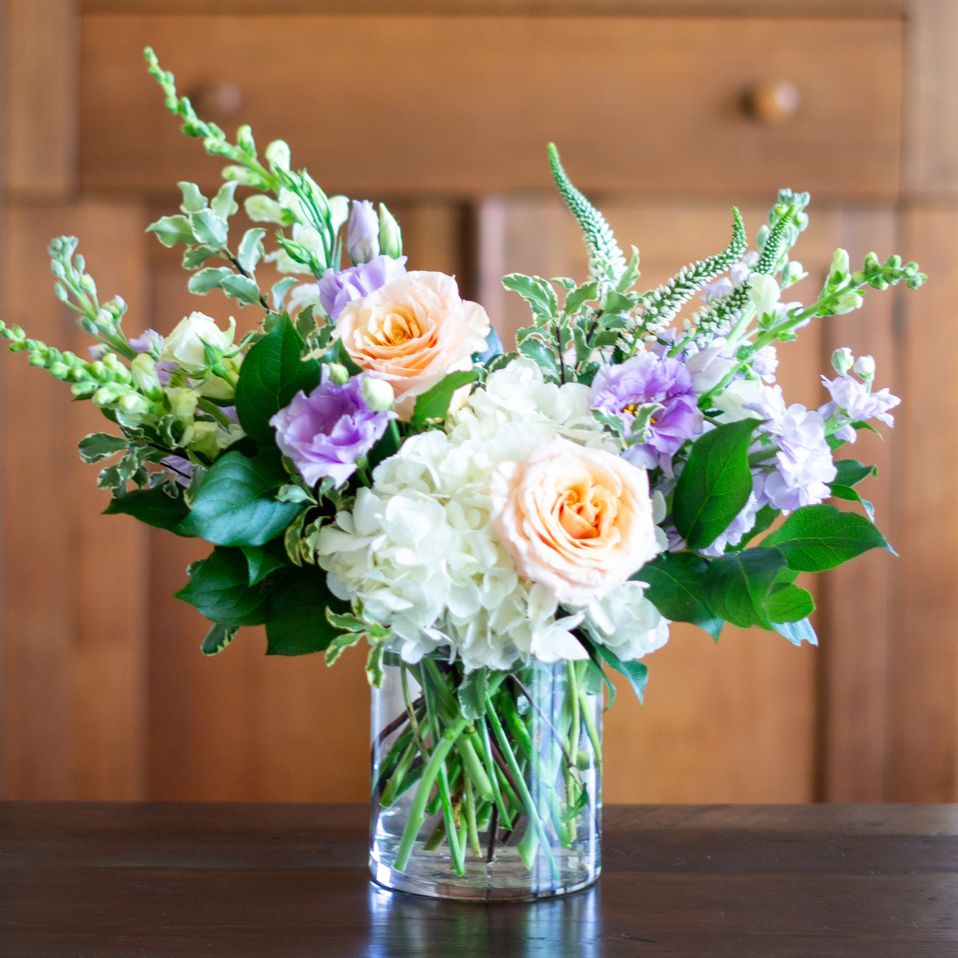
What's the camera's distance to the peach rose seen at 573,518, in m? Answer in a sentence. Measured from the camera, the peach rose seen at 573,518 is 0.819 m away.
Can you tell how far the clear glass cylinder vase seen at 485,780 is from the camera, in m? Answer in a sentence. From where the picture was taken, the clear glass cylinder vase seen at 485,780 is about 0.896 m away.
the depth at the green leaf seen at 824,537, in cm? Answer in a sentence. The green leaf seen at 824,537 lies at roughly 89.7 cm from the camera.
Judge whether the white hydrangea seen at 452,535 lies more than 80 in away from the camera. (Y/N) N.
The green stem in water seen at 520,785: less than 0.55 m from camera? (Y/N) N.
